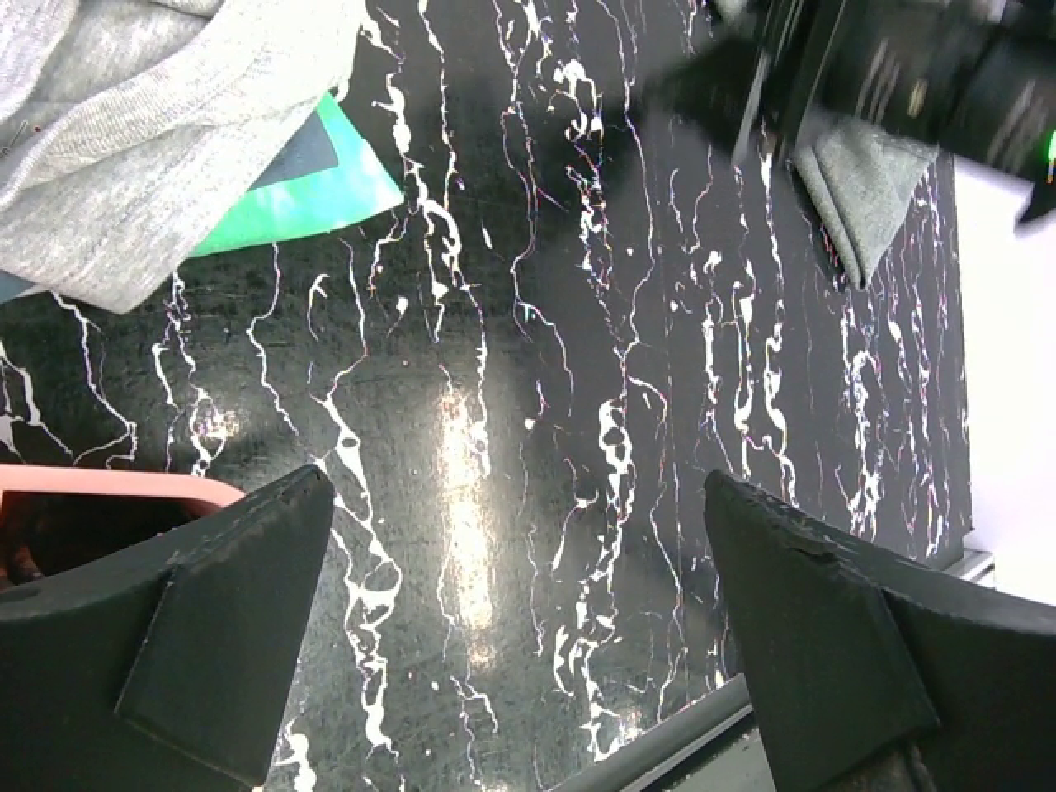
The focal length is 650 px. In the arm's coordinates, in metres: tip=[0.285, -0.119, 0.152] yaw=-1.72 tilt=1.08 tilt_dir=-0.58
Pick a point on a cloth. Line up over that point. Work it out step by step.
Cloth: at (149, 108)
Going straight down, the gripper lands at: (306, 463)
Gap right in the picture ≈ -0.069 m
Gap up in the picture ≈ 0.101 m
Picture right, in the arm's axes = (cos(yaw), sin(yaw)) = (cos(-1.72), sin(-1.72)) = (-0.149, -0.989)
Picture up, in the arm's axes = (-sin(yaw), cos(yaw)) = (0.989, -0.149)
Move = gap right * picture right + gap up * picture up = -0.069 * (-0.149, -0.989) + 0.101 * (0.989, -0.149) = (0.110, 0.053) m
New position = tip + move = (0.285, -0.119) + (0.110, 0.053) = (0.395, -0.066) m
Distance to move = sqrt(0.110^2 + 0.053^2) = 0.122 m
Already lined up (within 0.02 m)? 0.122 >= 0.02, so no
